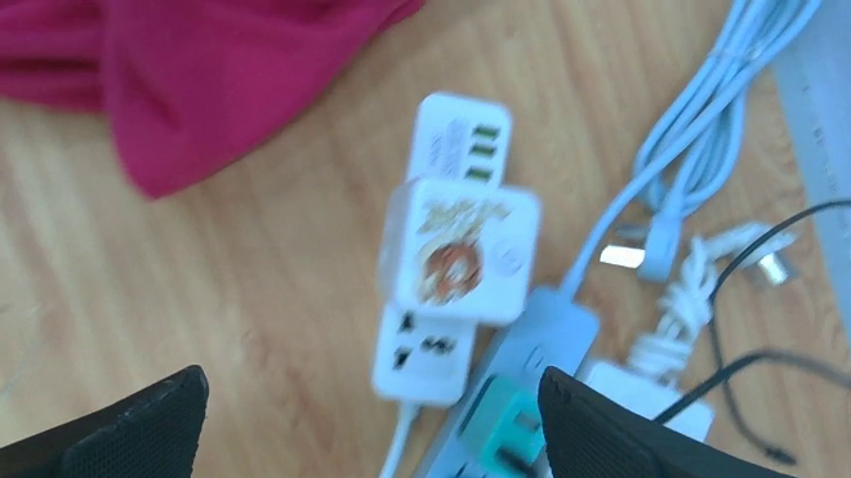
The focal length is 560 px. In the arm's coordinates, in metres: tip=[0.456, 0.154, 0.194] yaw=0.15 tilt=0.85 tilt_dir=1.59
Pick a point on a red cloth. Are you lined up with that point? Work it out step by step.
Red cloth: pixel (199, 71)
Where the gripper would land if lowered straight down: (340, 333)
Error right in the picture ~ -0.065 m
Error up in the picture ~ 0.122 m
Picture right, in the arm's axes = (cos(yaw), sin(yaw)) = (cos(0.15), sin(0.15)) = (0.989, 0.149)
Picture up, in the arm's axes = (-sin(yaw), cos(yaw)) = (-0.149, 0.989)
Move = error right * picture right + error up * picture up = -0.065 * (0.989, 0.149) + 0.122 * (-0.149, 0.989) = (-0.082, 0.111) m
Goal = tip + move = (0.456, 0.154) + (-0.082, 0.111) = (0.374, 0.265) m
Distance to move = sqrt((-0.082)**2 + 0.111**2) = 0.138 m
Lined up (within 0.02 m)? 0.138 >= 0.02, so no
